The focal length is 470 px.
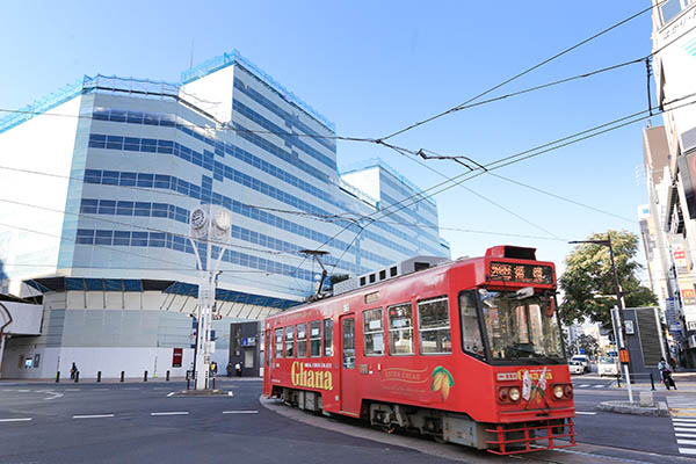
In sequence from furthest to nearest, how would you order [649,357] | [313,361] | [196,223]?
[649,357]
[196,223]
[313,361]

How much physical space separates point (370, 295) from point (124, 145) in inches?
1624

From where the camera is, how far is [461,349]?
26.0 feet

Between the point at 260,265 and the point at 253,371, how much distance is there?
38.4 ft

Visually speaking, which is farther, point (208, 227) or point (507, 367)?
point (208, 227)

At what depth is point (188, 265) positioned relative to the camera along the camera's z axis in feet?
147

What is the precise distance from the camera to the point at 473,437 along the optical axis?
25.1ft

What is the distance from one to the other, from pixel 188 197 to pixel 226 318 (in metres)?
14.2

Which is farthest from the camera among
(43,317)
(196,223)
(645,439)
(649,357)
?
(43,317)

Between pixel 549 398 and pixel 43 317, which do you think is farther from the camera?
pixel 43 317

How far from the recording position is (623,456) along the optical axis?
25.7 ft

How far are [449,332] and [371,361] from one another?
2.75 meters

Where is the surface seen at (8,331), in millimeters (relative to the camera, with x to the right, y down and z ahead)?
(-29416, 8598, 40625)

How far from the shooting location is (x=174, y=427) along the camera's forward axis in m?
11.3

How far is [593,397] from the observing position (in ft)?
67.1

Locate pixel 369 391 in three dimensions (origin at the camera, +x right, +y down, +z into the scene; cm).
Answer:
(48, 354, 1040)

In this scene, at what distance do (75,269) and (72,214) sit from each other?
5011 mm

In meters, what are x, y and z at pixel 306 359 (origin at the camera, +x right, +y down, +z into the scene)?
(-1.20, 3.71, 13.70)

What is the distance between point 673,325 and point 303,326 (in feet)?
185

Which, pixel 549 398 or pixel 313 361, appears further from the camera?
pixel 313 361

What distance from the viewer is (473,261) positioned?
26.8ft

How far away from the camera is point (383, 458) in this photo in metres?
7.57

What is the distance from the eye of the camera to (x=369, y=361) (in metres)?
10.5
